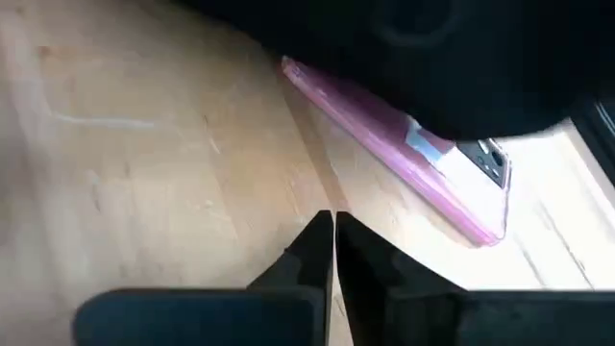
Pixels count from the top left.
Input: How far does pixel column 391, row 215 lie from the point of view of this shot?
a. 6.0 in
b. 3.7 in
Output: a. 6.0 in
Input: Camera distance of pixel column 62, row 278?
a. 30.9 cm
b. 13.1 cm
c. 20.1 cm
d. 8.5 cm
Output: d. 8.5 cm
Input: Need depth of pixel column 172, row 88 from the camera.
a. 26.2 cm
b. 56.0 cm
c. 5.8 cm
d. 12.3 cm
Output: d. 12.3 cm
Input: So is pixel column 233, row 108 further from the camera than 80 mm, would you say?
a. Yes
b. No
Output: a. Yes
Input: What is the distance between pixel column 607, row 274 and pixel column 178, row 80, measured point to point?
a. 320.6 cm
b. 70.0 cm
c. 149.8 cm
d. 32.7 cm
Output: d. 32.7 cm
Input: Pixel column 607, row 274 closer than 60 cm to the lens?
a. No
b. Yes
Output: b. Yes
